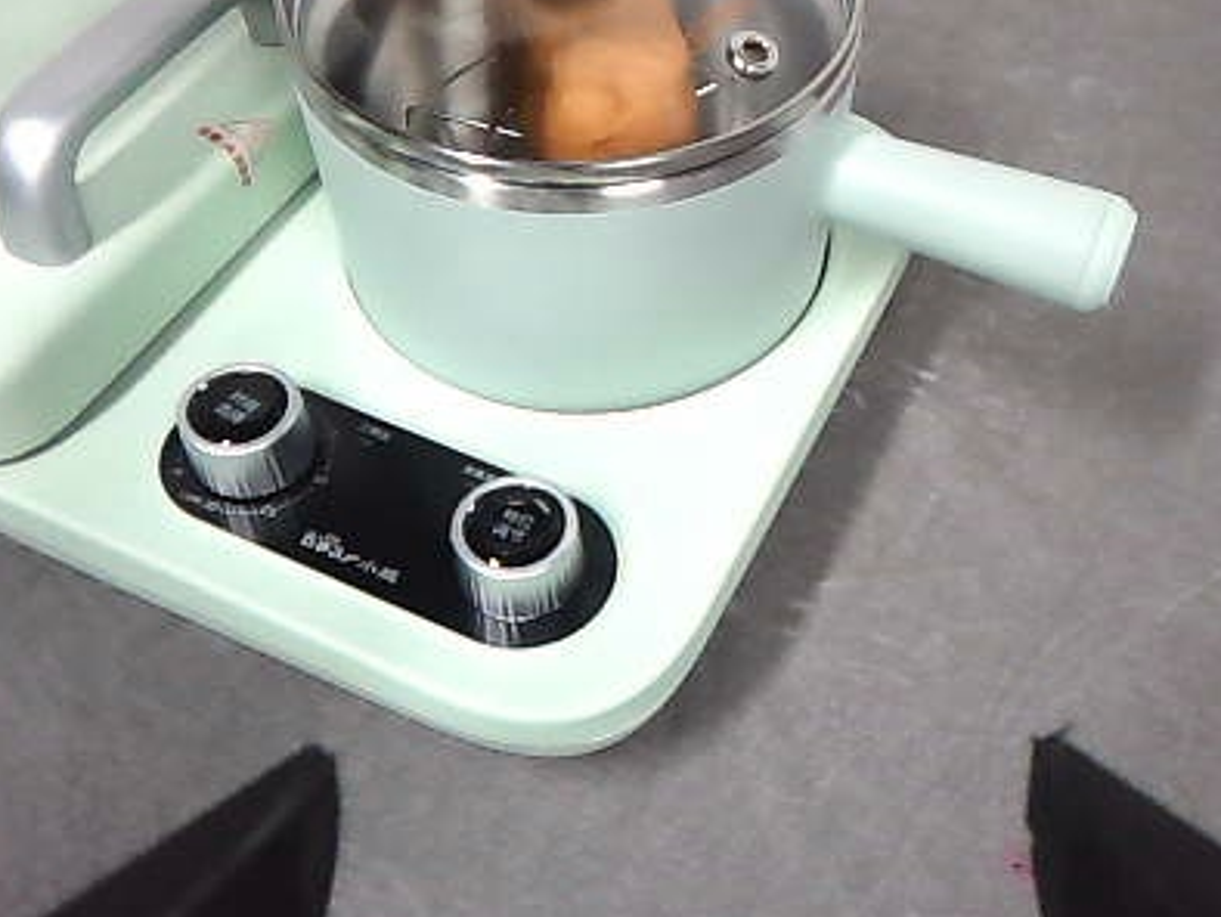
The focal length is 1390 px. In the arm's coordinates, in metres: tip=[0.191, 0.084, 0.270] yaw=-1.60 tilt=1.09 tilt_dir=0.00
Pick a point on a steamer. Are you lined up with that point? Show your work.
Steamer: at (568, 227)
Going straight down, the gripper lands: below the picture
Gap right in the picture ≈ -0.034 m
Gap up in the picture ≈ 0.210 m
Picture right, in the arm's axes = (cos(yaw), sin(yaw)) = (cos(-1.60), sin(-1.60)) = (-0.029, -1.000)
Picture up, in the arm's axes = (-sin(yaw), cos(yaw)) = (1.000, -0.029)
Move = gap right × picture right + gap up × picture up = -0.034 × (-0.029, -1.000) + 0.210 × (1.000, -0.029) = (0.211, 0.028) m
Goal = tip + move = (0.191, 0.084) + (0.211, 0.028) = (0.402, 0.112) m
Length of the move = √(0.211² + 0.028²) = 0.213 m
Lined up (within 0.02 m)? 0.213 ≥ 0.02, so no
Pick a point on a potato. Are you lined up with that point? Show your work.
Potato: at (608, 60)
Going straight down, the gripper lands: below the picture
Gap right in the picture ≈ -0.026 m
Gap up in the picture ≈ 0.264 m
Picture right, in the arm's axes = (cos(yaw), sin(yaw)) = (cos(-1.60), sin(-1.60)) = (-0.029, -1.000)
Picture up, in the arm's axes = (-sin(yaw), cos(yaw)) = (1.000, -0.029)
Move = gap right × picture right + gap up × picture up = -0.026 × (-0.029, -1.000) + 0.264 × (1.000, -0.029) = (0.265, 0.018) m
Goal = tip + move = (0.191, 0.084) + (0.265, 0.018) = (0.456, 0.102) m
Length of the move = √(0.265² + 0.018²) = 0.266 m
Lined up (within 0.02 m)? 0.266 ≥ 0.02, so no
